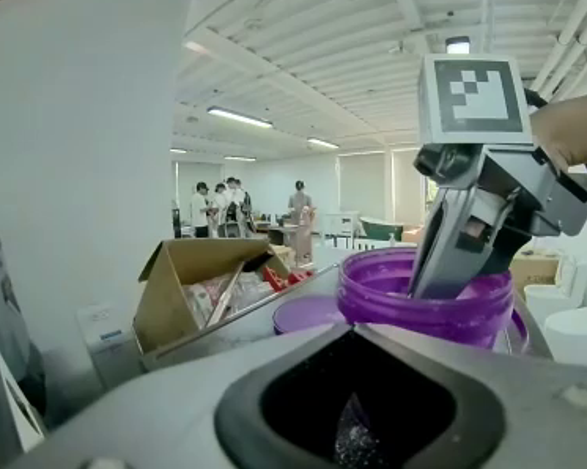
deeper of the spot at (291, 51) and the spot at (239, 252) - The spot at (291, 51)
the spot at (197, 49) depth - 6 ft
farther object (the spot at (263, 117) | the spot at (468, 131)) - The spot at (263, 117)
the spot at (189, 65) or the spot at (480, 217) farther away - The spot at (189, 65)
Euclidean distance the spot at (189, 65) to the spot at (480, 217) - 10 ft
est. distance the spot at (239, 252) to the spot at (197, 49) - 6 ft
